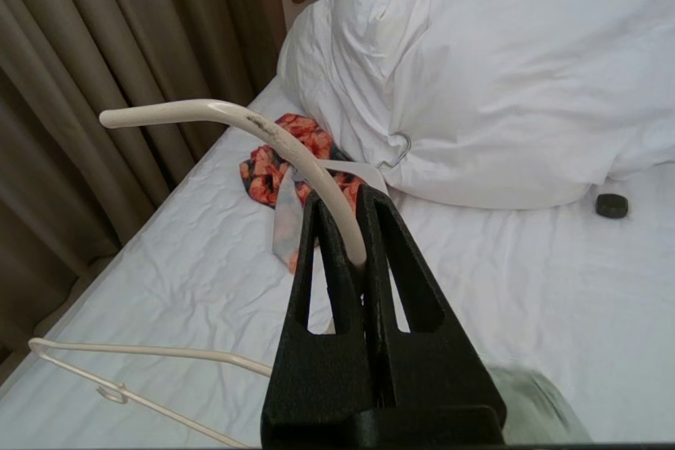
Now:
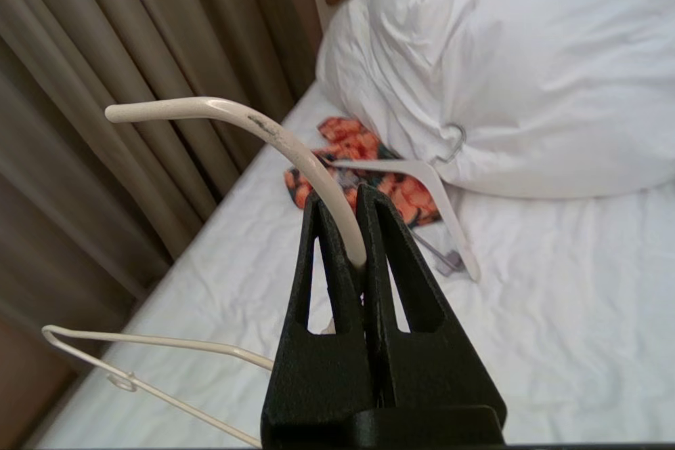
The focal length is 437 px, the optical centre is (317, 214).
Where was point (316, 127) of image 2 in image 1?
[273, 122]
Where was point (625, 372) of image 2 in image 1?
[524, 361]
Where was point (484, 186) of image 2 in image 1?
[423, 192]
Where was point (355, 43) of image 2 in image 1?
[316, 46]
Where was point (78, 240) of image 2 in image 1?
[19, 213]
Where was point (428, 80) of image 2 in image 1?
[381, 91]
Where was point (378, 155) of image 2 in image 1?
[330, 155]
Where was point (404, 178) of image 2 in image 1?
[352, 179]
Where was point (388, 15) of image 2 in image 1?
[349, 26]
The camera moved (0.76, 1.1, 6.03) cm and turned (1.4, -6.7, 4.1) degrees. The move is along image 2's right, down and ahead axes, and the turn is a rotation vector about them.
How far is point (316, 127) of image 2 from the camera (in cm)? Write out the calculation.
In image 1: (273, 122)
Lens distortion: small
Without the rotation = (273, 122) rotated by (-1.4, 6.7, -4.1) degrees = (318, 135)
Disparity in y = 135 - 127 = 8 px, too small to triangulate
Depth by eye ≈ 124.1 cm
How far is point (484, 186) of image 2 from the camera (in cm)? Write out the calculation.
In image 1: (423, 192)
Lens distortion: small
Without the rotation = (423, 192) rotated by (-1.4, 6.7, -4.1) degrees = (477, 192)
Disparity in x = 477 - 484 = -7 px, too small to triangulate
Depth by eye ≈ 87.8 cm
